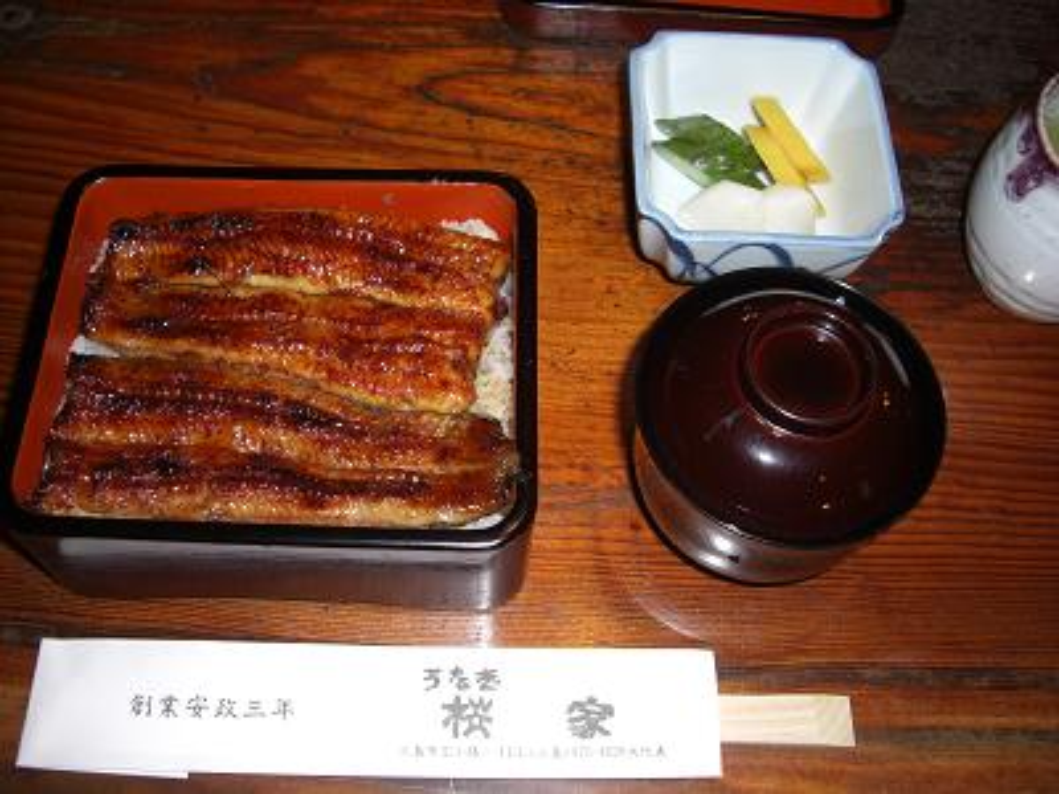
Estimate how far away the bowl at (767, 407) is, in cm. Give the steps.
Opposite edges: (626, 417), (947, 417)
True size ≈ 10.2 cm
Size in pixels = 947 - 626 = 321 px
Focal length ≈ 1130 px
Depth = focal length * true size / size in pixels = 1130 * 10.2 / 321 = 35.9 cm
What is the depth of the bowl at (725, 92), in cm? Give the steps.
Opposite edges: (632, 157), (896, 157)
True size ≈ 10.0 cm
Size in pixels = 896 - 632 = 264 px
Depth = focal length * true size / size in pixels = 1130 * 10.0 / 264 = 42.8 cm
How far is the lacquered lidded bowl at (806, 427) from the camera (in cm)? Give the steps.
Opposite edges: (626, 417), (947, 417)
True size ≈ 10.2 cm
Size in pixels = 947 - 626 = 321 px
Depth = focal length * true size / size in pixels = 1130 * 10.2 / 321 = 35.9 cm
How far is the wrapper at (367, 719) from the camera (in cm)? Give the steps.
Opposite edges: (29, 706), (718, 715)
True size ≈ 21.4 cm
Size in pixels = sqrt((718 - 29)^2 + (715 - 706)^2) = 689 px
Depth = focal length * true size / size in pixels = 1130 * 21.4 / 689 = 35.1 cm
